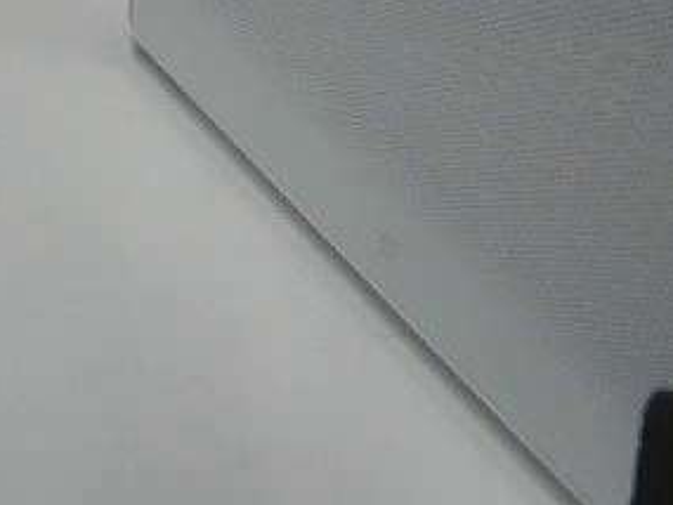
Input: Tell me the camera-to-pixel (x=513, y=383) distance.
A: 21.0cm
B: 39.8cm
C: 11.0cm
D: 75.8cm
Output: B
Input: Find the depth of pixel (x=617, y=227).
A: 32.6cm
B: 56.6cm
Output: A
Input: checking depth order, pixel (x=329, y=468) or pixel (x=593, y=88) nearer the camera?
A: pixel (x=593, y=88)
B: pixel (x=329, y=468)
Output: A
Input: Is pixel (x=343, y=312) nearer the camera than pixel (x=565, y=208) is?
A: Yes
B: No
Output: B
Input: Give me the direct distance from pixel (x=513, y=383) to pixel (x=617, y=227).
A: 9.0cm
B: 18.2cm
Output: A
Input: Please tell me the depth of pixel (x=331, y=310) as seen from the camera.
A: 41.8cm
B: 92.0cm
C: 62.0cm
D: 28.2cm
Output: A
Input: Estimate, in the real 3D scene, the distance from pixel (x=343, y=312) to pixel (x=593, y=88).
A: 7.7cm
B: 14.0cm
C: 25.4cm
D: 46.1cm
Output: B
